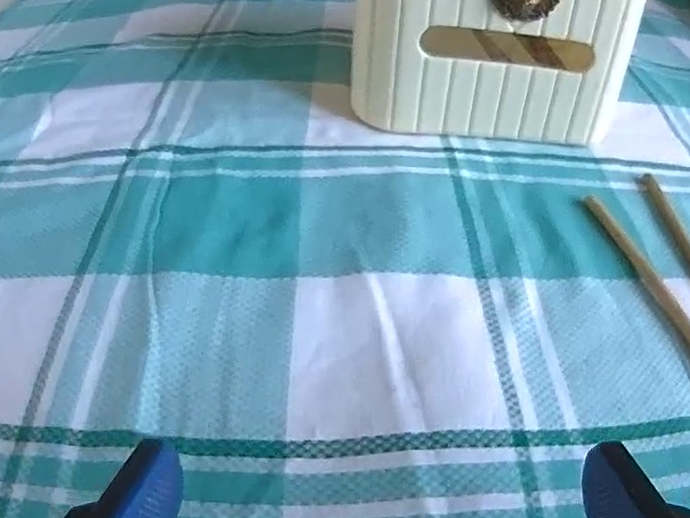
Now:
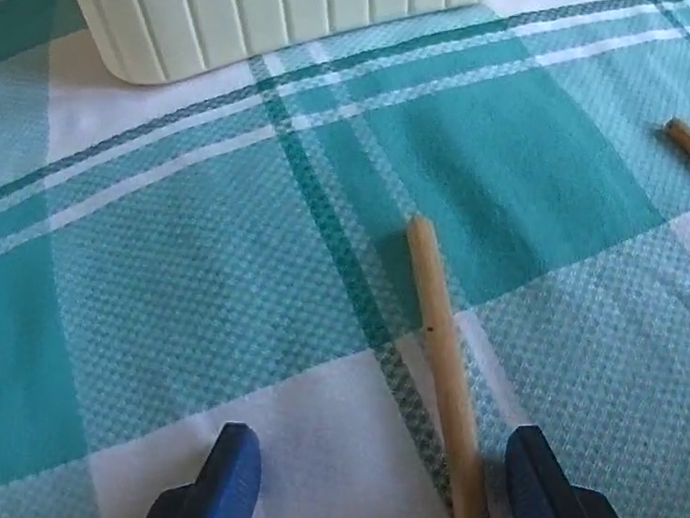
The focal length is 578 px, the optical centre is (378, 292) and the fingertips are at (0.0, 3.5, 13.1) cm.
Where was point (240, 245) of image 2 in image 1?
[419, 214]
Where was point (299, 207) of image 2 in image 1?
[455, 211]
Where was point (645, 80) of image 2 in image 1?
[676, 211]
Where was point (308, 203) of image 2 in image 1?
[461, 210]
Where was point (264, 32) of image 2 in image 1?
[455, 122]
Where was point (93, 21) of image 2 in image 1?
[359, 80]
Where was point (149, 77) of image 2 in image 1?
[380, 124]
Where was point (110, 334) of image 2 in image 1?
[329, 232]
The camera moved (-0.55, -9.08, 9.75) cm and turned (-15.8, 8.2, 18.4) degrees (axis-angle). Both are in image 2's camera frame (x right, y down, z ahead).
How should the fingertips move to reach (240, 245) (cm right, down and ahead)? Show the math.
In image 1: (419, 214)
Lens distortion: small
With the camera's turn undone = (419, 214) rotated by (15.8, -8.2, -18.4) degrees = (281, 47)
Parallax in y = 47 - 245 = -198 px
Pixels from centre = 47 - 292 = -245 px
Depth = (focal length * move down - pixels from centre * move ahead) / parallax = (578 * (-9.08) - (-245) * 9.75) / (-198) = (-5248.24 - (-2388.75)) / (-198) = -2859.49 / (-198) = 14.4 cm
Right of the camera = (x - centre x) * depth / focal length = (240 - 378) * 14.4 / 578 = -3.4 cm
Down from the camera = (y - centre y) * depth / focal length = (245 - 292) * 14.4 / 578 = -1.2 cm
Offset = (right, down, depth) - fingertips = (-3.4, -1.2, 14.4) - (0.0, 3.5, 13.1) = (-3.4, -4.7, 1.3) cm
Between the fingers? no
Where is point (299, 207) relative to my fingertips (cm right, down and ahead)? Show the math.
In image 1: (455, 211)
Lens distortion: small
With the camera's turn undone = (455, 211) rotated by (15.8, -8.2, -18.4) degrees = (317, 32)
Parallax in y = 32 - 207 = -175 px
Pixels from centre = 32 - 292 = -260 px
Depth = (focal length * move down - pixels from centre * move ahead) / parallax = (578 * (-9.08) - (-260) * 9.75) / (-175) = (-5248.24 - (-2535)) / (-175) = -2713.24 / (-175) = 15.5 cm
Right of the camera = (x - centre x) * depth / focal length = (299 - 378) * 15.5 / 578 = -2.1 cm
Down from the camera = (y - centre y) * depth / focal length = (207 - 292) * 15.5 / 578 = -2.3 cm
Offset = (right, down, depth) - fingertips = (-2.1, -2.3, 15.5) - (0.0, 3.5, 13.1) = (-2.1, -5.8, 2.4) cm
Between the fingers? no
